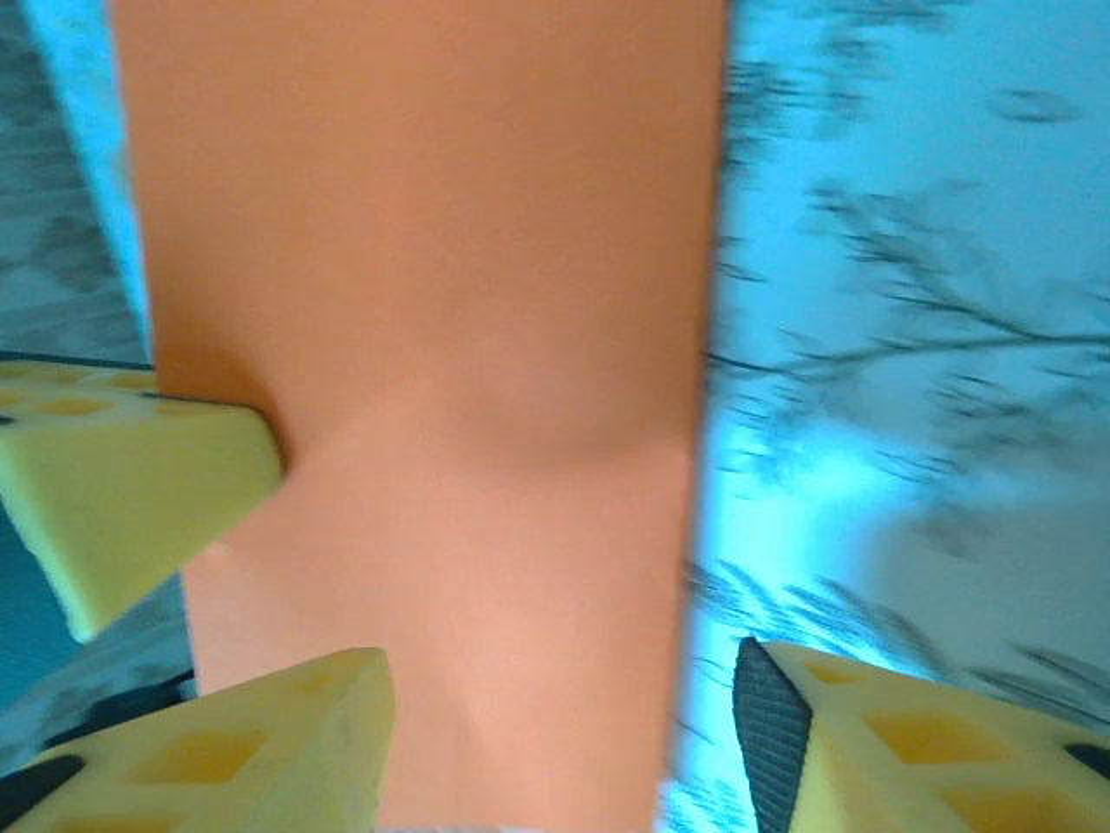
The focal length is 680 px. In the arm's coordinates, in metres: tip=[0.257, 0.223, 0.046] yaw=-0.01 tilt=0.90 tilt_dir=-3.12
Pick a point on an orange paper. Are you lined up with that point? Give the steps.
Orange paper: pixel (429, 212)
Spot straight below the gripper: (736, 564)
Error right in the image: about -0.042 m
Error up in the image: about 0.057 m
Image right, in the arm's axes = (cos(yaw), sin(yaw)) = (cos(-0.01), sin(-0.01)) = (1.000, -0.010)
Image up, in the arm's axes = (-sin(yaw), cos(yaw)) = (0.010, 1.000)
Move = error right * image right + error up * image up = -0.042 * (1.000, -0.010) + 0.057 * (0.010, 1.000) = (-0.041, 0.057) m
Target = tip + move = (0.257, 0.223) + (-0.041, 0.057) = (0.216, 0.280) m
Length of the move = sqrt((-0.041)^2 + 0.057^2) = 0.070 m
Lined up (within 0.02 m)? 0.070 >= 0.02, so no
